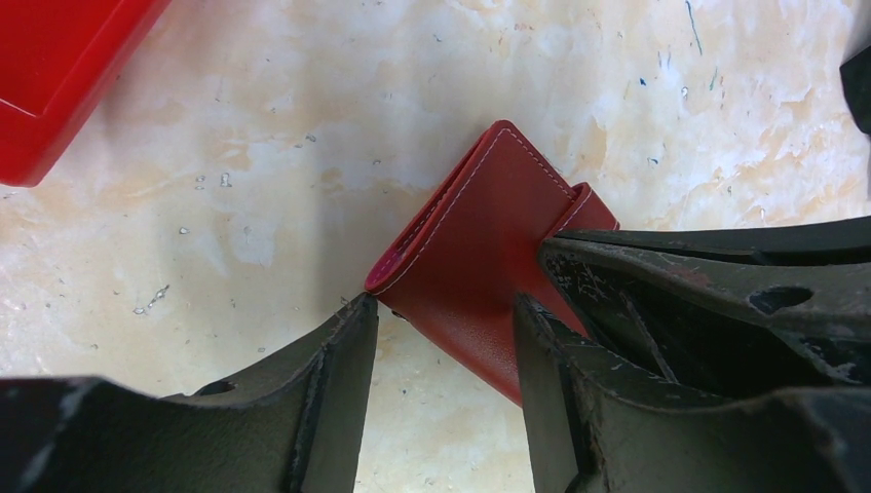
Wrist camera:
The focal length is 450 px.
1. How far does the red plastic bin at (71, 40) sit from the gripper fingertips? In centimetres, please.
11
